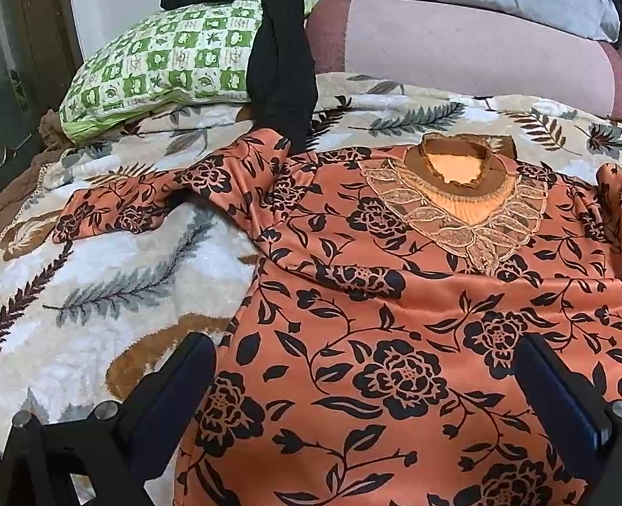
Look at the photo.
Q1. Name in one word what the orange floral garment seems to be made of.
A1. Fabric

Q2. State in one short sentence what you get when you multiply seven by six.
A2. Seven multiplied by six is forty-two.

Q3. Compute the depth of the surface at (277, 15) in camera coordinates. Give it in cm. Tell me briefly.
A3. 53.4 cm from the camera.

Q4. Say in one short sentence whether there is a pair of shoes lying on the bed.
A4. No, there are no shoes on the bed.

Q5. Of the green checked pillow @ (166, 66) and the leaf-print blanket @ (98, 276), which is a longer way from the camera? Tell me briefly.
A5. The green checked pillow is deeper.

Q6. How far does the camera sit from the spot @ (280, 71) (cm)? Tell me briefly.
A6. It's about 53.0 cm away.

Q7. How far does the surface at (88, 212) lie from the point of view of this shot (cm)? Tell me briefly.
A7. It's 42.6 cm away.

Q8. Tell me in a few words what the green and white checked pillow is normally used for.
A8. Resting the head on

